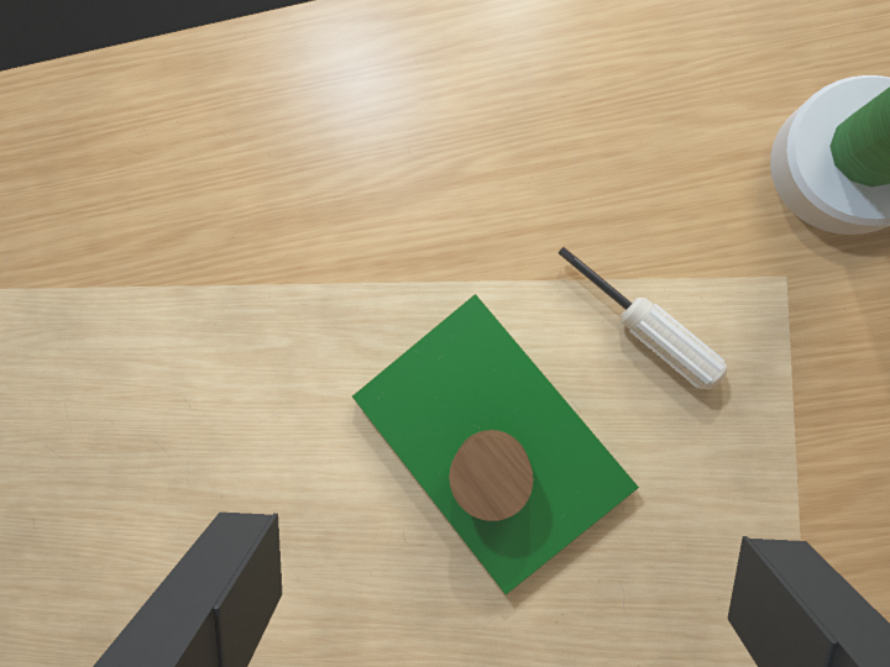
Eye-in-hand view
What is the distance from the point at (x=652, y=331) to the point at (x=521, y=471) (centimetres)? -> Approximately 11 cm.
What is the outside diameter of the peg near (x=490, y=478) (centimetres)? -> Approximately 4 cm.
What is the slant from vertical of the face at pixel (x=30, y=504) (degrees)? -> Approximately 90 degrees.
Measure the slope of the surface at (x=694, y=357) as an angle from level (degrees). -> Approximately 7 degrees.
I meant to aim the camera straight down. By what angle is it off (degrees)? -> Approximately 8 degrees.
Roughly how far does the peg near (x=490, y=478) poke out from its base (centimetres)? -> Approximately 3 cm.
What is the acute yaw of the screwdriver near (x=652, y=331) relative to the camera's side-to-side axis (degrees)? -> Approximately 42 degrees.
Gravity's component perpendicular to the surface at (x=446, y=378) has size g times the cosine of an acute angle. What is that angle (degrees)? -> Approximately 0 degrees.
